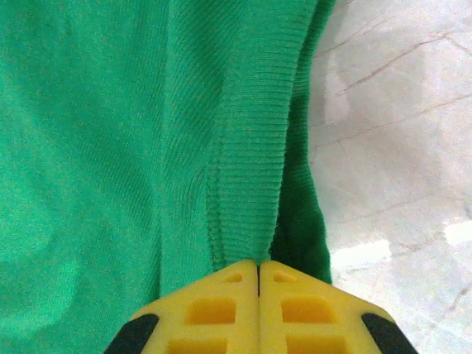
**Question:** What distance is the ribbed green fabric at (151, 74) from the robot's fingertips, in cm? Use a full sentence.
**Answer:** The gap from the gripper tips to the ribbed green fabric at (151, 74) is around 9.2 cm.

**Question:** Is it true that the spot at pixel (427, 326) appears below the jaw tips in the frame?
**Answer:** Yes.

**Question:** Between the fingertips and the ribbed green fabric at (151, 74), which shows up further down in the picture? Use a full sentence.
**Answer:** In the picture, the fingertips appear further down.

